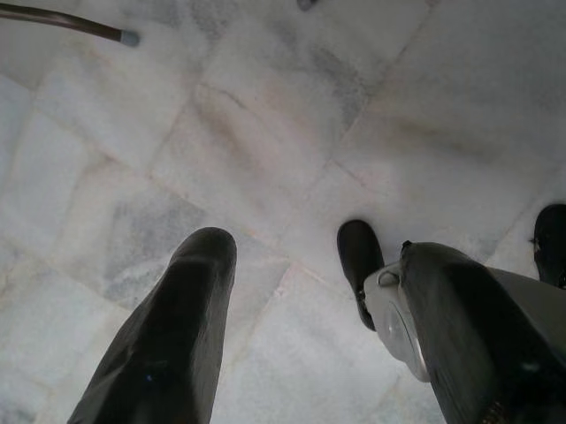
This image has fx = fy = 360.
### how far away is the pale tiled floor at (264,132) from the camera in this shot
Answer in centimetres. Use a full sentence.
The pale tiled floor at (264,132) appears at a camera distance of 64.5 cm.

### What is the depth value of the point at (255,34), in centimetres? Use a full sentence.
Looking through the camera, the point at (255,34) is about 62.9 cm away.

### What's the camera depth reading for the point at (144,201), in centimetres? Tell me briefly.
The point at (144,201) sits 68.1 cm from the camera.

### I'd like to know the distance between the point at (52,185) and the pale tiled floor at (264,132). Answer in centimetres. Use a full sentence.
The distance of the point at (52,185) from the pale tiled floor at (264,132) is about 43.2 cm.

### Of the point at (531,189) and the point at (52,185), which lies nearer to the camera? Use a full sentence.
From the camera's viewpoint, the closer of the point at (531,189) and the point at (52,185) is the point at (531,189).

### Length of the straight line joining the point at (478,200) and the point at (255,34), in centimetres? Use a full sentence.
The actual distance between the point at (478,200) and the point at (255,34) is close to 48.3 cm.

